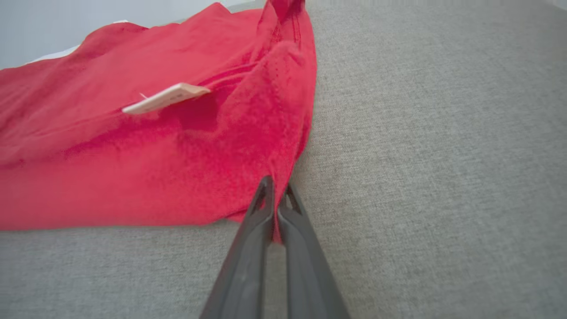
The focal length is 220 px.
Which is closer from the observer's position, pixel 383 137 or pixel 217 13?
pixel 383 137

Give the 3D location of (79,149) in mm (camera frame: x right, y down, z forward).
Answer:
(-136, -6, 141)

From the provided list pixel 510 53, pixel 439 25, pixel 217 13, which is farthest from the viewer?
pixel 217 13

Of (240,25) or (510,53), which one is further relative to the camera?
(240,25)

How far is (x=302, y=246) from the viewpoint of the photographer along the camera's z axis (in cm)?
6.6

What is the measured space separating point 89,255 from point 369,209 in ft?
0.472

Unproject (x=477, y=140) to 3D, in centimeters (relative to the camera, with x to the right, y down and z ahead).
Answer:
(10.4, -0.9, 11.3)

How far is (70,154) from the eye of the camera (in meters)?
0.140

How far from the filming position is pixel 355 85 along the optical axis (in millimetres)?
146

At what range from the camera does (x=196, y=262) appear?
3.94 inches

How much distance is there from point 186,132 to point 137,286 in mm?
83

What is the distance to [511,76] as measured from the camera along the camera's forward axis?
13.6cm

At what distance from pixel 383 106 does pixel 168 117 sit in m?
0.135

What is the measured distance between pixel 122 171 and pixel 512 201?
0.204m

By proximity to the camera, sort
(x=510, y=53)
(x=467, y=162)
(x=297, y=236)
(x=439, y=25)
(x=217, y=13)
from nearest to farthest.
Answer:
(x=297, y=236) < (x=467, y=162) < (x=510, y=53) < (x=439, y=25) < (x=217, y=13)

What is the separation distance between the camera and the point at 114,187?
4.88 inches

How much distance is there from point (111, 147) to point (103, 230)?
54 mm

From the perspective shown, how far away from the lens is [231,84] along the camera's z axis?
0.476 feet

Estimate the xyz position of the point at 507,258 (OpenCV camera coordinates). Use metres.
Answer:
(0.092, 0.041, 0.084)

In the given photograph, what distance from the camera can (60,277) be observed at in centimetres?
10.5

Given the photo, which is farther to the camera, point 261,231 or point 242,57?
point 242,57

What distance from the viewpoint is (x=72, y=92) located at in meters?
0.180

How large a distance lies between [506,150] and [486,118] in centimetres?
2.2
